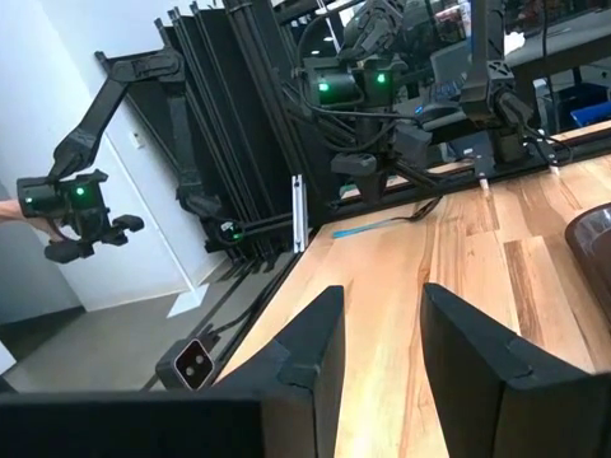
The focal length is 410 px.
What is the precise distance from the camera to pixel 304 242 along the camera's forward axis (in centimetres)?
74.5

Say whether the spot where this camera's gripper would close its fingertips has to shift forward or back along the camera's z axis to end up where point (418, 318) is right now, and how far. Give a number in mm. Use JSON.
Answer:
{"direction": "forward", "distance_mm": 312}

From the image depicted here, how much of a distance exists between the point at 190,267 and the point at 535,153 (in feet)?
9.070

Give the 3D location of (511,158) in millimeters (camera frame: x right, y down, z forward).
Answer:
(343, -118, 659)

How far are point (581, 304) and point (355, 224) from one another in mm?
436

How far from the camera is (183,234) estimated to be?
3.089 m

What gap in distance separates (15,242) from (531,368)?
4.124m

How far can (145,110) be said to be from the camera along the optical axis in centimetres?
268.1

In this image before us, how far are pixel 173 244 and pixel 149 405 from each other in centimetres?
309.2

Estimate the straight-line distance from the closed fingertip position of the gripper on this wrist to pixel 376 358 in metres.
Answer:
0.304

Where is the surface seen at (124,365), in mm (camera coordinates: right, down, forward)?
(-1050, 797, 2479)

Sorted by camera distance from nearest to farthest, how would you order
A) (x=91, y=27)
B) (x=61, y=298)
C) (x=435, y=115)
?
(x=435, y=115) < (x=91, y=27) < (x=61, y=298)

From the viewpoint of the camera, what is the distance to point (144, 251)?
9.906 ft

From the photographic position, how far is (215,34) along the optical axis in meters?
2.661

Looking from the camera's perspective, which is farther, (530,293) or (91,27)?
(91,27)

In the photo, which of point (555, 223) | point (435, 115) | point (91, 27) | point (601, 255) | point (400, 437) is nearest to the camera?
point (400, 437)

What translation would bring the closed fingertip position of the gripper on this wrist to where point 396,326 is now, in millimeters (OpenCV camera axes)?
(76, 82, 315)

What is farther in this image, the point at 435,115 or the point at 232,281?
the point at 232,281

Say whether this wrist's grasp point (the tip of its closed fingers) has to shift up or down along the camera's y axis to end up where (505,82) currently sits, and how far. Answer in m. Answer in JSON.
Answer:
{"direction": "up", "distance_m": 0.245}

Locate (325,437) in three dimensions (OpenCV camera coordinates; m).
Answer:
(0.003, 0.035, 0.069)

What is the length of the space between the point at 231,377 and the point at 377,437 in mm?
286

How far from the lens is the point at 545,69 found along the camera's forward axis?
0.896m

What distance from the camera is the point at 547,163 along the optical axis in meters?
0.625

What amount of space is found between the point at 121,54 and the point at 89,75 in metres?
0.262

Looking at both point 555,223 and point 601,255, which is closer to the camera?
point 601,255

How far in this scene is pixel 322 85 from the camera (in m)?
0.541

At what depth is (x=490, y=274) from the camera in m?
0.438
